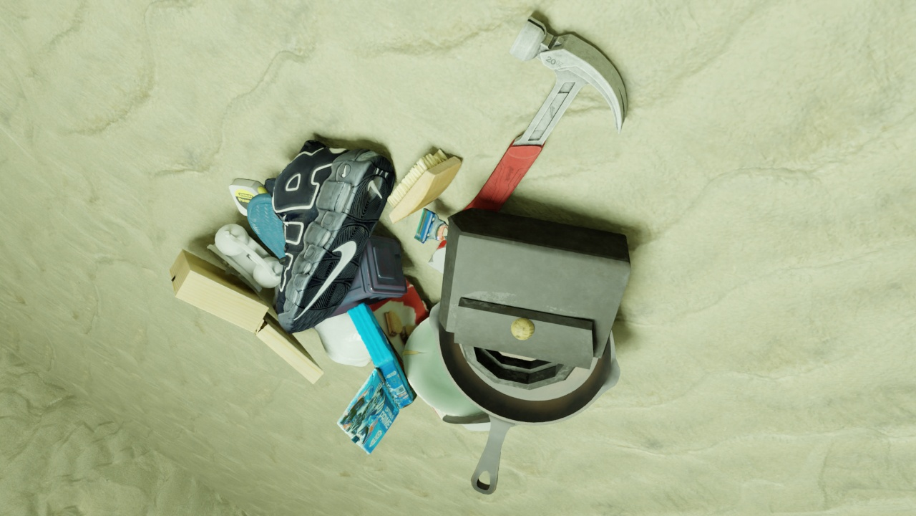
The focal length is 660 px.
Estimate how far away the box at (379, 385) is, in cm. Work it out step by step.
Opposite edges: (367, 305), (355, 443)
Real size ≈ 19.8 cm
Size in the image = √((367 - 355)² + (443 - 305)²) = 139 px
Depth = focal length · real size / size in the image = 660 · 19.8 / 139 = 94.0 cm
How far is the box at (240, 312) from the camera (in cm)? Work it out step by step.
Opposite edges: (170, 274), (322, 371)
Real size ≈ 29.4 cm
Size in the image = √((322 - 170)² + (371 - 274)²) = 180 px
Depth = focal length · real size / size in the image = 660 · 29.4 / 180 = 107.8 cm
